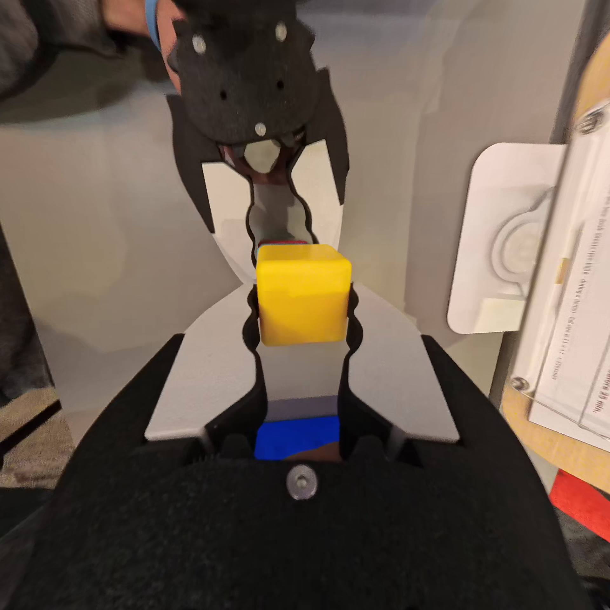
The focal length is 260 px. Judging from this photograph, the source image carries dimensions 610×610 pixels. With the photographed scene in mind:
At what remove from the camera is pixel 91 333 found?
0.938 feet

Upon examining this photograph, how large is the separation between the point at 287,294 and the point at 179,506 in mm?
80

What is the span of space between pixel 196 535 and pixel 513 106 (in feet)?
1.38

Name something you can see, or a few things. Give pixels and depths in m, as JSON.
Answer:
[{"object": "yellow cube", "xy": [302, 297], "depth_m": 0.115}]

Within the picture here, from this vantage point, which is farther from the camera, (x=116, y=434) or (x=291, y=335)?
(x=291, y=335)

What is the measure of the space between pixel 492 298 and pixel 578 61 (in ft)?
0.85

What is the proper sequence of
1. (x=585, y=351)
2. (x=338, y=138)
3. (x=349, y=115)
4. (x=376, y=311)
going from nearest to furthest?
1. (x=376, y=311)
2. (x=338, y=138)
3. (x=585, y=351)
4. (x=349, y=115)

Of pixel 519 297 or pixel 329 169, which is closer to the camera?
pixel 329 169

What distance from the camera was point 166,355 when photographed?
0.269 ft

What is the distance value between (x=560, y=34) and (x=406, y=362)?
412 millimetres

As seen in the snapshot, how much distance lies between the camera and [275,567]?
0.130ft

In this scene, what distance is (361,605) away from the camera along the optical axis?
36mm

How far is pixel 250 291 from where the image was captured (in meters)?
0.12

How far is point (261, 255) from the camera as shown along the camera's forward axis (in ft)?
0.39

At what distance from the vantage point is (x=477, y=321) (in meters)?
0.35

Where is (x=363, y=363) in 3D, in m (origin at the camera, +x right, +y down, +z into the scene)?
(0.018, 0.018, 0.080)

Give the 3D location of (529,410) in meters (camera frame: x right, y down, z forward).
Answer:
(0.204, 0.096, 0.232)

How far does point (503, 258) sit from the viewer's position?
31.5 centimetres
